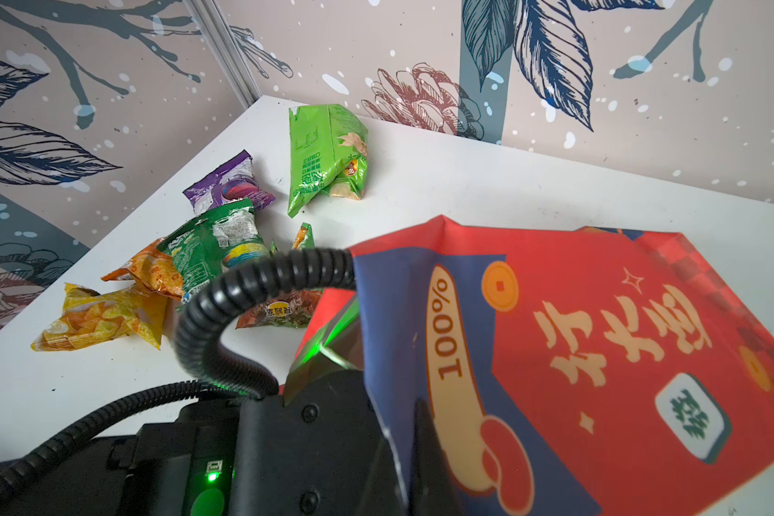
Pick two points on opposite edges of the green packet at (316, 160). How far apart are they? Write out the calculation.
Real span ≈ 12.8 cm
Edge pixels: (290, 160), (366, 161)
Span in pixels = √((366 − 290)² + (161 − 160)²) = 76 px
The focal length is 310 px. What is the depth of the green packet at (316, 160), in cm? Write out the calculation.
Depth = focal length × real span / span in pixels = 310 × 12.8 / 76 = 52.2 cm
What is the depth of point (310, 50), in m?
0.636
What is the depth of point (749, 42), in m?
0.353
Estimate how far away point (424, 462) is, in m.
0.068
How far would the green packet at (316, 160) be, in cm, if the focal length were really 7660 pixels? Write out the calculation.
Depth = focal length × real span / span in pixels = 7660 × 12.8 / 76 = 1290.1 cm
